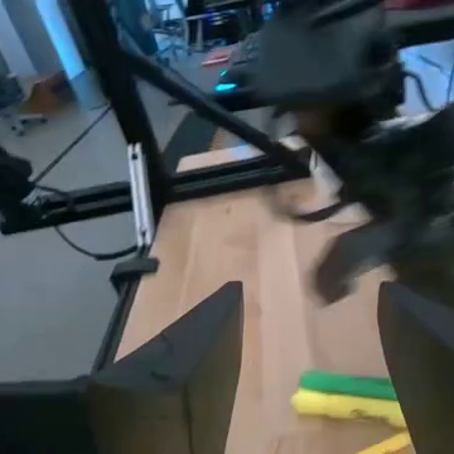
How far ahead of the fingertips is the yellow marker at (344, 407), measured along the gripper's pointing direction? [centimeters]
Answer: 14.3
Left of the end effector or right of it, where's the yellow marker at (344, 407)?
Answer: right
